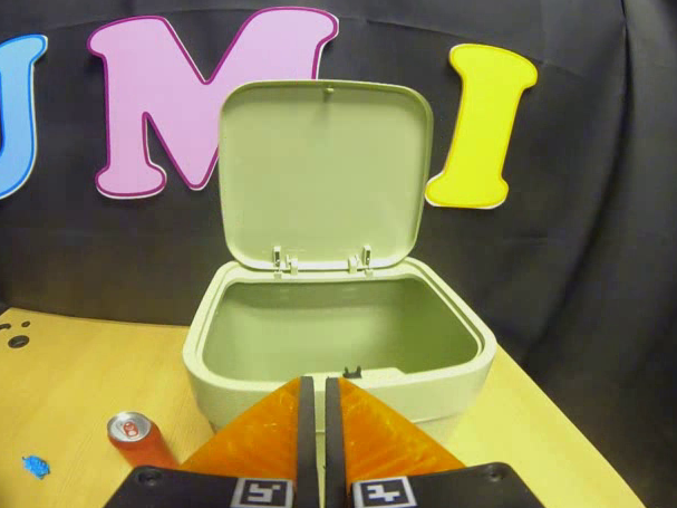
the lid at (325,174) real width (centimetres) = 18.9
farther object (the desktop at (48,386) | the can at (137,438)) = desktop
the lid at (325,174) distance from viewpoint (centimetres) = 31.1
